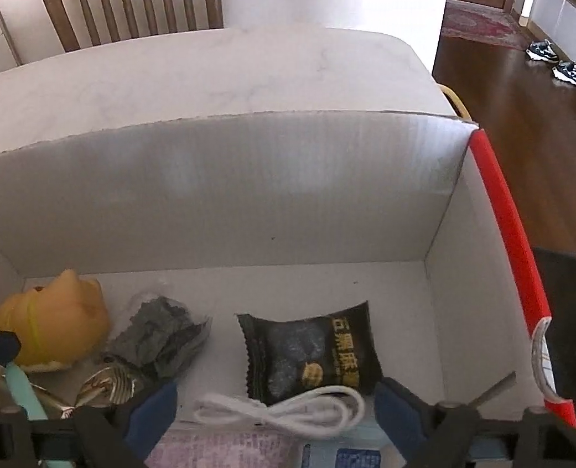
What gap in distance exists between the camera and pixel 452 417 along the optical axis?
8.2 cm

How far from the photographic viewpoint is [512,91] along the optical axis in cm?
169.6

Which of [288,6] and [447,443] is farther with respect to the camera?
[288,6]

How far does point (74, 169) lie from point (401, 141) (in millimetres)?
151

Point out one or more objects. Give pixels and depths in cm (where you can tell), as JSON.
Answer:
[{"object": "table", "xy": [176, 70], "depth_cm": 39.5}, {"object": "crumpled packet", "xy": [161, 333], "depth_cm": 19.5}, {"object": "white cable", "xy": [286, 410]}, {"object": "duck toy", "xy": [57, 320], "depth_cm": 17.9}, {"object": "snack pouch", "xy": [311, 349], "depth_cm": 18.1}, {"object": "box", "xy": [197, 187], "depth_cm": 19.4}]

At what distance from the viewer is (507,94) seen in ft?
5.490

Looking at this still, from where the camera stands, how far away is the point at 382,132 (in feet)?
0.562

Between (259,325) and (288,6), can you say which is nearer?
(259,325)

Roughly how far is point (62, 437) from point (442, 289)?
7.56 inches

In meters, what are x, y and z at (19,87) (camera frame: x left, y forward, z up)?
(0.335, 0.421, 0.199)

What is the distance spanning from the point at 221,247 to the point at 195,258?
0.065ft

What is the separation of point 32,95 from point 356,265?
0.417 meters

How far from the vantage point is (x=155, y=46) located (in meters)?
0.434

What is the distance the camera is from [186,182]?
19.1 centimetres

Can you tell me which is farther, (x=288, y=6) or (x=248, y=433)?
(x=288, y=6)

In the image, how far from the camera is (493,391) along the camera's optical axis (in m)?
0.141

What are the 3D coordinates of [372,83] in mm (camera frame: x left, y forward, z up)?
(-79, 367, 143)

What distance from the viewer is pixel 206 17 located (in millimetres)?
965
